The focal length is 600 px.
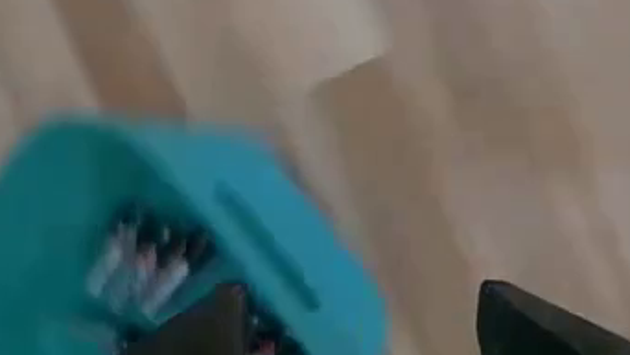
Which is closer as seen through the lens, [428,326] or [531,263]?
[531,263]

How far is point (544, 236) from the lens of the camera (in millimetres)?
204

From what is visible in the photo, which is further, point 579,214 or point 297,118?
point 297,118

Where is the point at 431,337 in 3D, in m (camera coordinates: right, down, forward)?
(0.045, 0.062, 0.229)

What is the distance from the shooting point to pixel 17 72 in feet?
0.95

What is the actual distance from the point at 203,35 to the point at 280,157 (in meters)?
0.06

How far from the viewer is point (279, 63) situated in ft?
0.76

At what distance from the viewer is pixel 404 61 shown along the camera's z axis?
212mm

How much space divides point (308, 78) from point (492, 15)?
0.229 feet

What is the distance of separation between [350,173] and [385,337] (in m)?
0.07

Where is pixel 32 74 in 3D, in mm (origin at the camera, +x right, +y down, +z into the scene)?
(-135, -49, 285)

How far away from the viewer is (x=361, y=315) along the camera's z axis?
214mm

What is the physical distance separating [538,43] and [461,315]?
101 mm

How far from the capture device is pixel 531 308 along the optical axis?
0.297ft

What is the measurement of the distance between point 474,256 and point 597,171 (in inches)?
2.00

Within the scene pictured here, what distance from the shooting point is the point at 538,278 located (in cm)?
20.8

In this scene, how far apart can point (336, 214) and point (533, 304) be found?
0.14 meters

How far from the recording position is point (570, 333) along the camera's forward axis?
0.08 m

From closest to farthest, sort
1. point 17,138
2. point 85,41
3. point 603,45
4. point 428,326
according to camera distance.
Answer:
1. point 603,45
2. point 428,326
3. point 85,41
4. point 17,138

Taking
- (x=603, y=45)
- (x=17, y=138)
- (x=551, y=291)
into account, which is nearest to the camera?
(x=603, y=45)

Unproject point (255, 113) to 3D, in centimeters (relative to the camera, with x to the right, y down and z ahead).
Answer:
(-2.4, -2.6, 24.1)

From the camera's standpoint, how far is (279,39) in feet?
0.76
